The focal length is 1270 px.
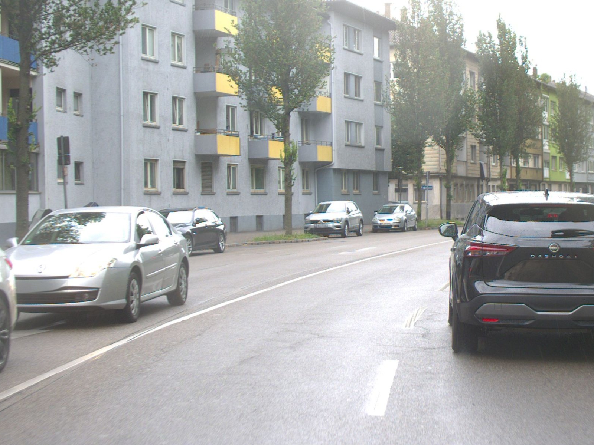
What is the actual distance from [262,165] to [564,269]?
5081 centimetres

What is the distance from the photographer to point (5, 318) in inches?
442

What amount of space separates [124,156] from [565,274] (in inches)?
1596

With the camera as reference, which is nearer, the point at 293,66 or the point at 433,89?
the point at 293,66

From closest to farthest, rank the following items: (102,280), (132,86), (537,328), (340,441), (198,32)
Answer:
(340,441) → (537,328) → (102,280) → (132,86) → (198,32)

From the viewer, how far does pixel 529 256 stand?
11.3 m

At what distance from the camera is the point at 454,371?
37.9 ft

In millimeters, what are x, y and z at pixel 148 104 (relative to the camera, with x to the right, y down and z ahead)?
(-5930, -4703, 50905)

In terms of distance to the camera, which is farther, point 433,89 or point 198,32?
point 433,89

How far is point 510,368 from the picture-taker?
37.0 ft

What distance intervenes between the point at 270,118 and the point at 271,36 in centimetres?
1226

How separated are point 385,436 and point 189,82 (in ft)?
154

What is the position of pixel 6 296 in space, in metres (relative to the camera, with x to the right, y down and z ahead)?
(-2.52, 0.64, 11.10)

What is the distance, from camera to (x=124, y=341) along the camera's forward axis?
14.0 metres

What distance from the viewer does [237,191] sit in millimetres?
59137

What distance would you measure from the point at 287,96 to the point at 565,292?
40787mm

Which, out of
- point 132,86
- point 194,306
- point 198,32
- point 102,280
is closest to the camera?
point 102,280

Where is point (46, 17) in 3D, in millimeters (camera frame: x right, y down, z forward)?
(-5669, -4618, 28908)

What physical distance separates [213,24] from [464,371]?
150ft

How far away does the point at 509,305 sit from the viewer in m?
11.3

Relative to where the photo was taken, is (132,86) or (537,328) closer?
(537,328)

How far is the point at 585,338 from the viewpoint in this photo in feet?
36.7

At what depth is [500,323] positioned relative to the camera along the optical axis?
36.9 ft
